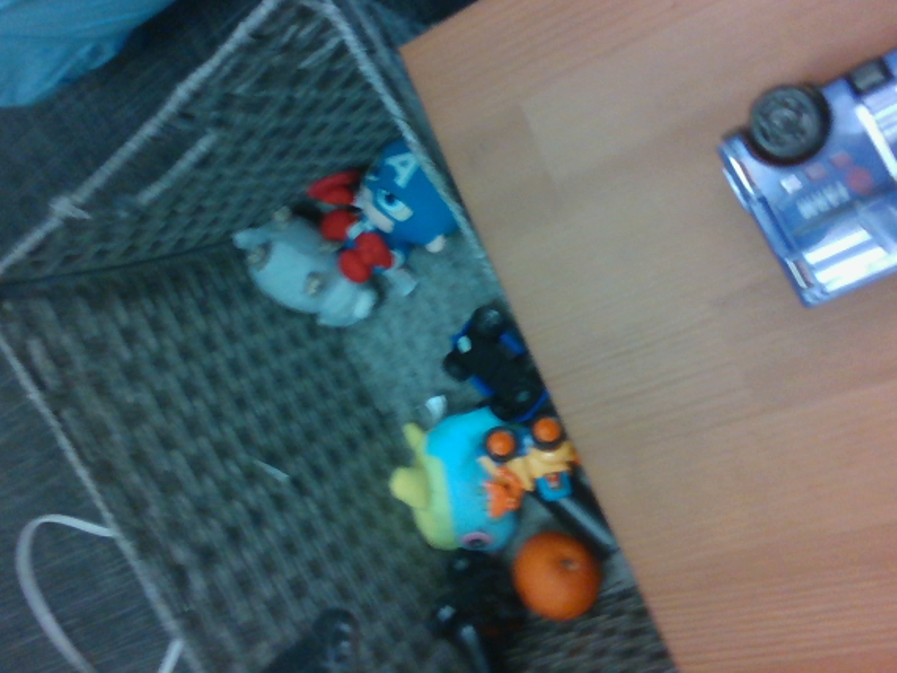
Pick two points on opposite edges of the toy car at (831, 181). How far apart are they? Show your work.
Physical size ≈ 5.6 cm
Edge pixels: (802, 86), (864, 284)
Apparent size = √((864 - 802)² + (284 - 86)²) = 207 px
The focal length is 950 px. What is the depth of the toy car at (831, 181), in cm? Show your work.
Depth = focal length · physical size / apparent size = 950 · 5.6 / 207 = 25.7 cm
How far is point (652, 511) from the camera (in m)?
0.345
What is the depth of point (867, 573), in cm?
31.3
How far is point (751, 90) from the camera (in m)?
0.310
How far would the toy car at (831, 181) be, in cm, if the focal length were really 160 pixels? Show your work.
Depth = focal length · physical size / apparent size = 160 · 5.6 / 207 = 4.3 cm
